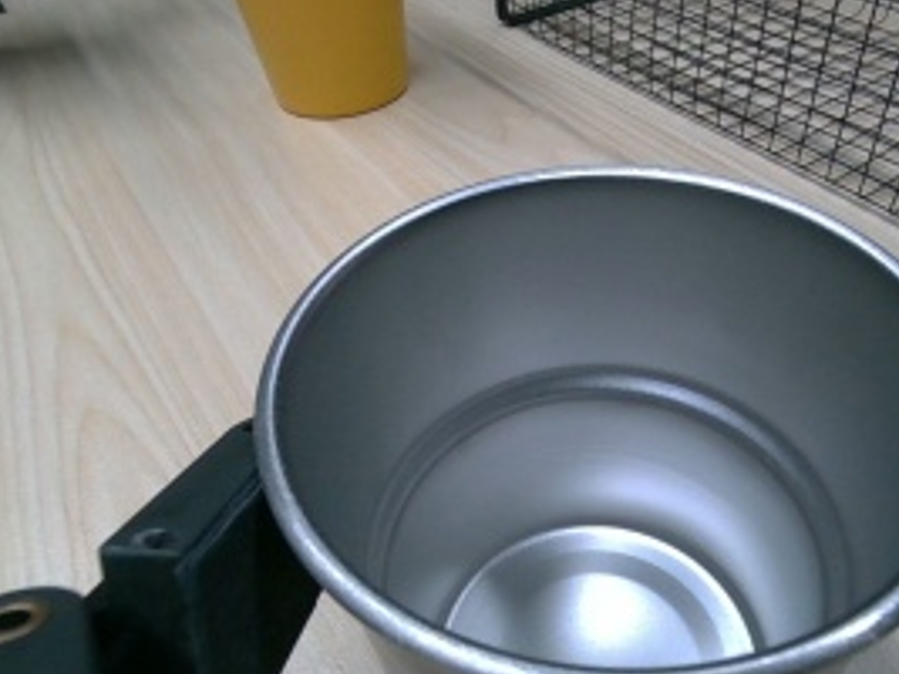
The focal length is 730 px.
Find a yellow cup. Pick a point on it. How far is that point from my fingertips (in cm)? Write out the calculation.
Where the fingertips would meet: at (585, 433), depth ≈ 11.2 cm
Yellow cup: at (328, 28), depth ≈ 27.9 cm
Forward = object depth − fingertip depth = 27.9 − 11.2 = 16.7 cm
Right of the fingertips ≈ -8.5 cm
Down from the fingertips ≈ -14.5 cm
Straight-line distance = √(forward² + right² + down²) = √(16.7² + (-8.5)² + (-14.5)²) = 23.7 cm
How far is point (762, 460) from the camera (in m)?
0.110
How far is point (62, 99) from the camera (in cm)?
33.7
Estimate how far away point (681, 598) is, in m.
0.123
